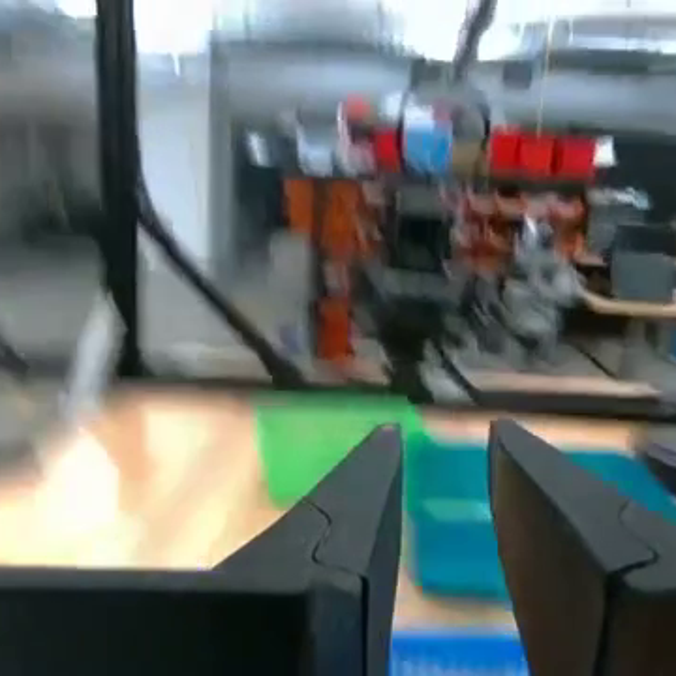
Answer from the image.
The distance from the gripper fingertips to the teal bin at (455, 547) is what, in mm? A rough figure will do. 303 millimetres
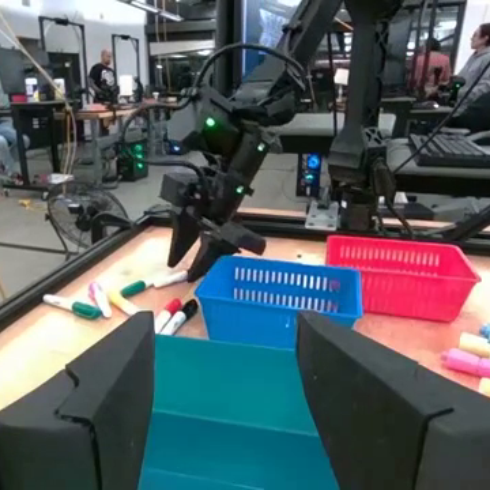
The distance from the gripper fingertips to the pink cap at (459, 360) is what, in mm? A rough figure will do. 377 millimetres
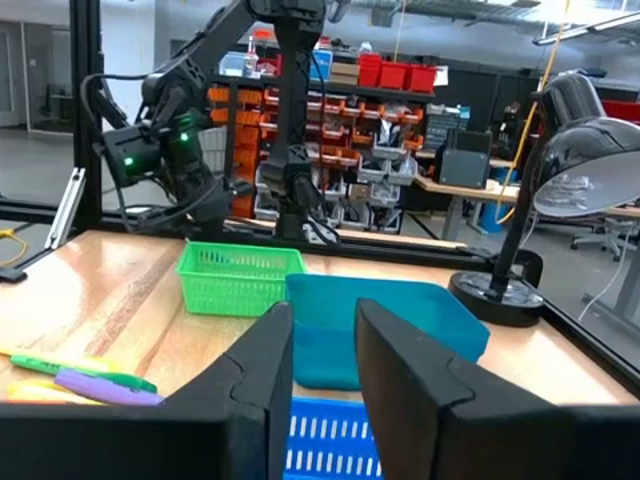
The distance from the gripper fingertips to the teal bin at (324, 295) is what, in mm? A rough figure will do. 390 millimetres
